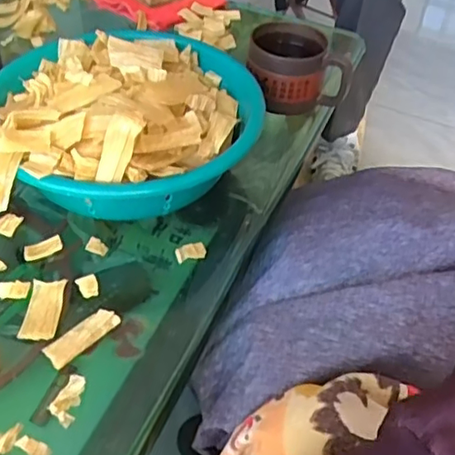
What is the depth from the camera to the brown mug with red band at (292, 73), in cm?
71.0
